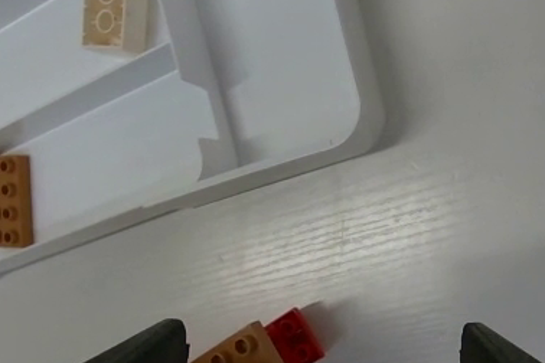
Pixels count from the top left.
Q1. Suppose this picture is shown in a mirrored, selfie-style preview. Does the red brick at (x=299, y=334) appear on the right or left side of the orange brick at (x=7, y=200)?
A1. left

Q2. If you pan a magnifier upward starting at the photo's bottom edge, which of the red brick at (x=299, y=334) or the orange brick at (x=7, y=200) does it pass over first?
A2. the red brick

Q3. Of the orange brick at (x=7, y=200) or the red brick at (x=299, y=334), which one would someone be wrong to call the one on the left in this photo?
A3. the red brick

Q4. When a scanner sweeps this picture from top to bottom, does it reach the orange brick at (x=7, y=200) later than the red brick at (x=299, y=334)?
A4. no

